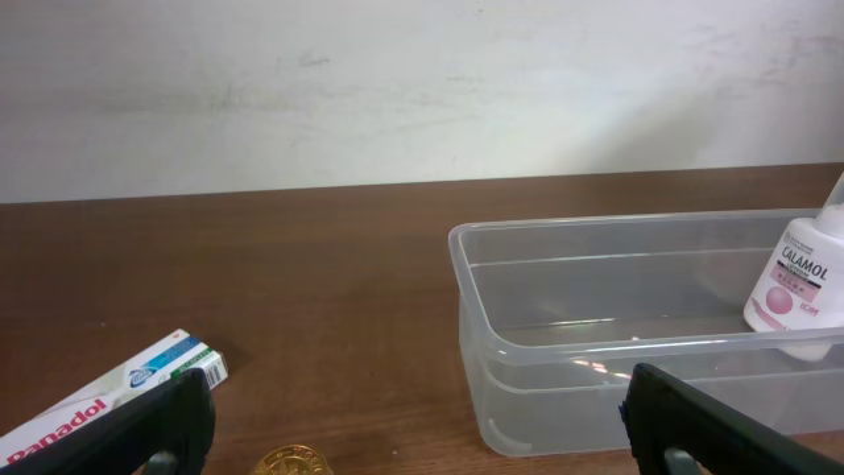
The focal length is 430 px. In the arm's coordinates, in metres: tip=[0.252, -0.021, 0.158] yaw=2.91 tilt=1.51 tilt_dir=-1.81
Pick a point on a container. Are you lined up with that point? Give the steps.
Container: at (599, 294)
Spot straight below the gripper: below the image
Offset right in the image ≈ 0.144 m
Offset up in the image ≈ 0.213 m
Image right, in the arm's axes = (cos(yaw), sin(yaw)) = (cos(2.91), sin(2.91)) = (-0.973, 0.230)
Image up, in the arm's axes = (-sin(yaw), cos(yaw)) = (-0.230, -0.973)
Move = offset right · image right + offset up · image up = 0.144 · (-0.973, 0.230) + 0.213 · (-0.230, -0.973) = (-0.189, -0.174) m
Goal = tip + move = (0.252, -0.021) + (-0.189, -0.174) = (0.063, -0.195) m
Distance to move = √((-0.189)² + (-0.174)²) = 0.257 m
Lined up (within 0.02 m)? 0.257 ≥ 0.02, so no
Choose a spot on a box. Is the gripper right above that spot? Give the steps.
Box: at (180, 354)
Spot straight below the gripper: below the image
Offset right in the image ≈ -0.171 m
Offset up in the image ≈ 0.155 m
Image right, in the arm's axes = (cos(yaw), sin(yaw)) = (cos(2.91), sin(2.91)) = (-0.973, 0.230)
Image up, in the arm's axes = (-sin(yaw), cos(yaw)) = (-0.230, -0.973)
Move = offset right · image right + offset up · image up = -0.171 · (-0.973, 0.230) + 0.155 · (-0.230, -0.973) = (0.131, -0.190) m
Goal = tip + move = (0.252, -0.021) + (0.131, -0.190) = (0.383, -0.211) m
Distance to move = √(0.131² + (-0.190)²) = 0.231 m
Lined up (within 0.02 m)? 0.231 ≥ 0.02, so no
